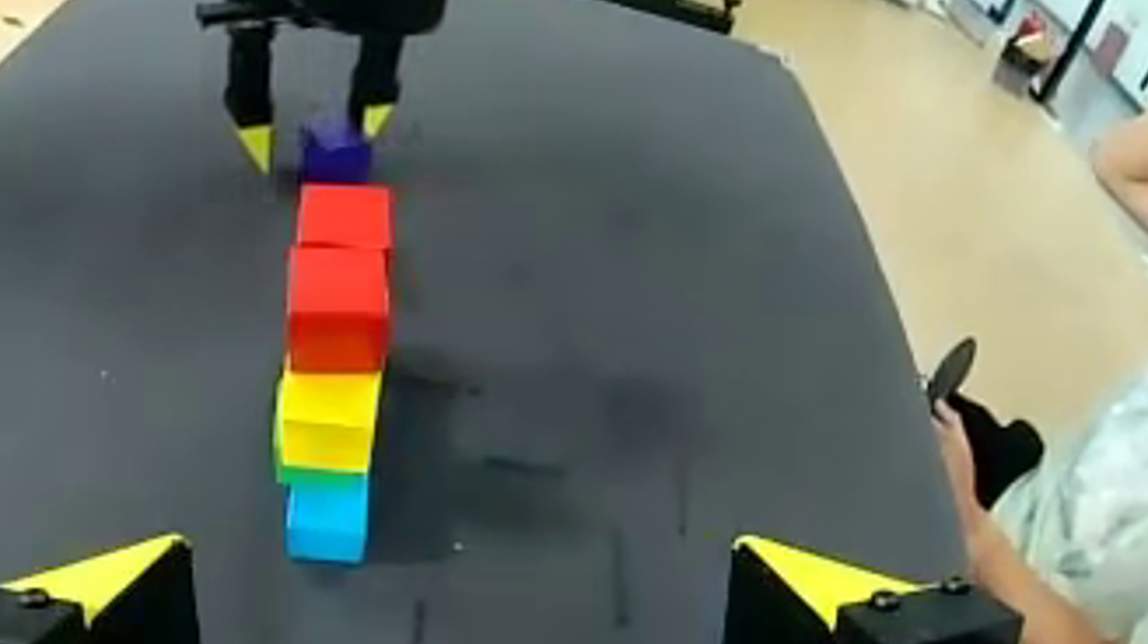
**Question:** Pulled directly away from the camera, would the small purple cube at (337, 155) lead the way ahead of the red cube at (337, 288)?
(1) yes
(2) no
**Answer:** (1)

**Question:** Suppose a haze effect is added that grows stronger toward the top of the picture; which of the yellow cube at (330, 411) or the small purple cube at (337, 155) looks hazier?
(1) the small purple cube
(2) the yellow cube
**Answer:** (1)

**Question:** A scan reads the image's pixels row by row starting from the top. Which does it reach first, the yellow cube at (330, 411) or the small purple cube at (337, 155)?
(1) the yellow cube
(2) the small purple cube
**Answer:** (2)

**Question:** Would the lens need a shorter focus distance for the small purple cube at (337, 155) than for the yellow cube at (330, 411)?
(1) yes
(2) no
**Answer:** (2)

